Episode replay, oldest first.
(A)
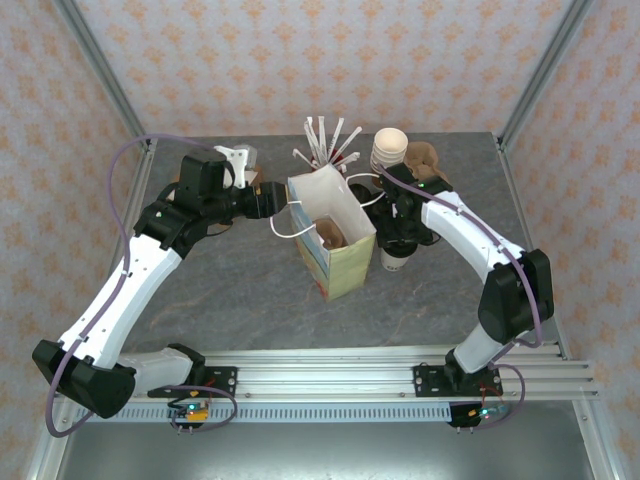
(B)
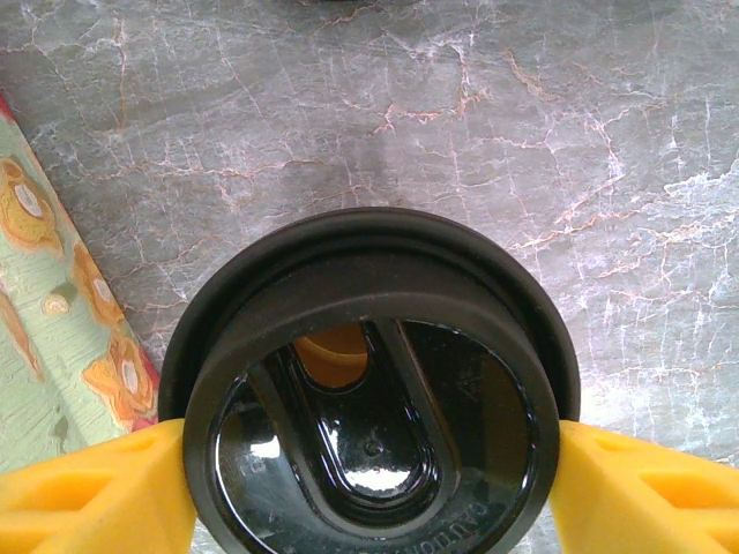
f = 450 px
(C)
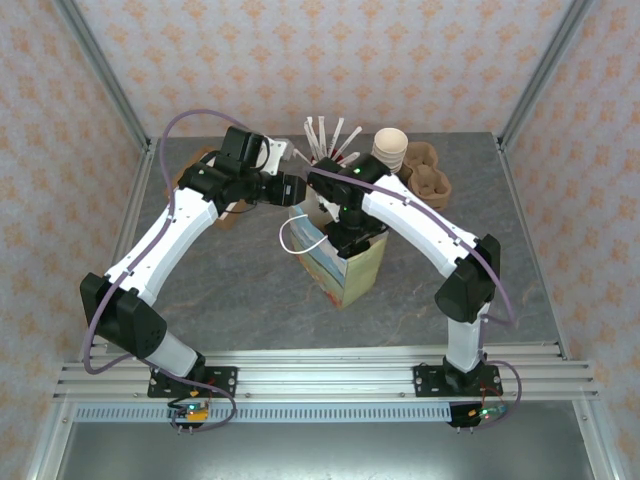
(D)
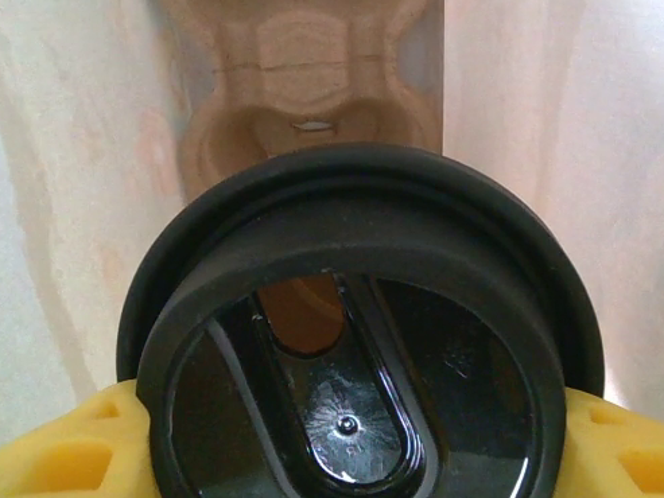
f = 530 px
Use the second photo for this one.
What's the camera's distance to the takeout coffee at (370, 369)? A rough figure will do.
0.09 meters.
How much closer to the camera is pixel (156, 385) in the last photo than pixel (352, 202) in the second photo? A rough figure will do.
0.11 meters.
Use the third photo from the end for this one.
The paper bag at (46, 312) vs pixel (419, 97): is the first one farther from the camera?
Nope.
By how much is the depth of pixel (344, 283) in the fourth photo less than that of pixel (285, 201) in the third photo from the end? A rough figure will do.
0.12 meters.
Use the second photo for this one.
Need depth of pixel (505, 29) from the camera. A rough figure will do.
0.18 meters.
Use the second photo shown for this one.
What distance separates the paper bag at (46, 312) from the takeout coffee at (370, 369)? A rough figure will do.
0.13 meters.
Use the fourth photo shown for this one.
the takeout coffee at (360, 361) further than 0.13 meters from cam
Nope.
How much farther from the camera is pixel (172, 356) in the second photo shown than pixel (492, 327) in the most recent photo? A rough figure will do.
0.02 meters.
